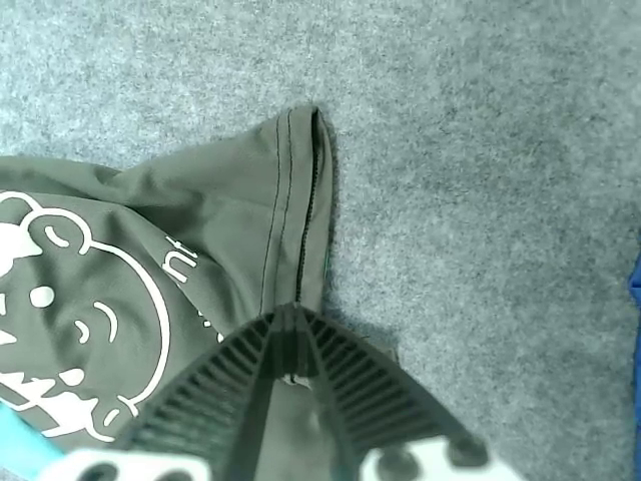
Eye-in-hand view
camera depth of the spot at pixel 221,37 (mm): 237
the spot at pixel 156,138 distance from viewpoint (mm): 243
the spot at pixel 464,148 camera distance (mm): 234
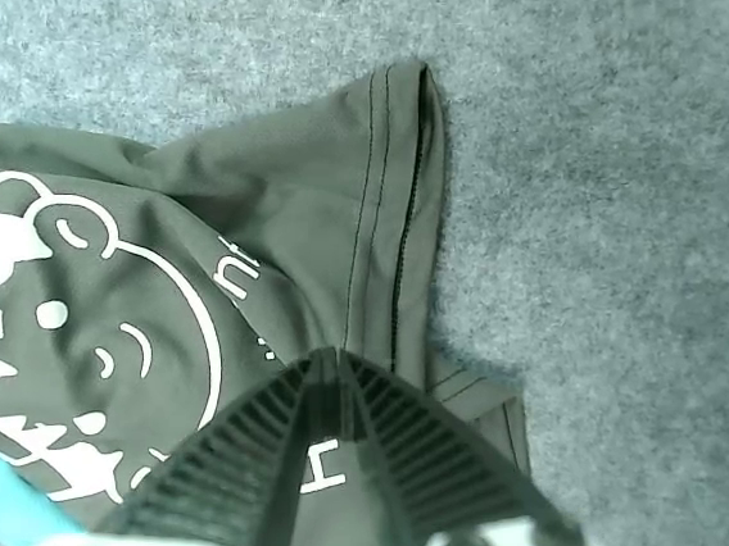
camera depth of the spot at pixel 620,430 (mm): 231
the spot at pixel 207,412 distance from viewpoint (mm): 207
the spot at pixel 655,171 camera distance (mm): 218
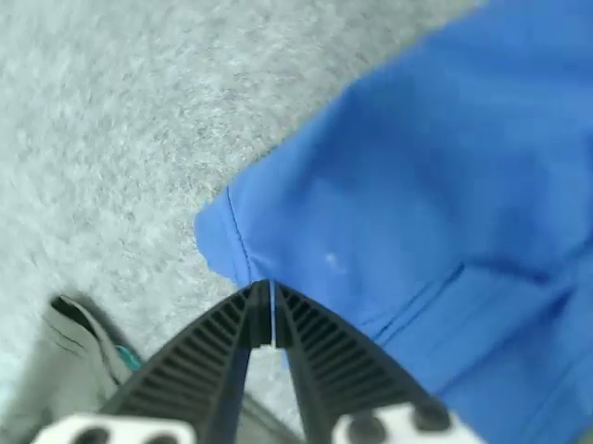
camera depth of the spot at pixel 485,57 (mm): 215
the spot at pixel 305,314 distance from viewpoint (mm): 112
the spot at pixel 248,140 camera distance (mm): 251
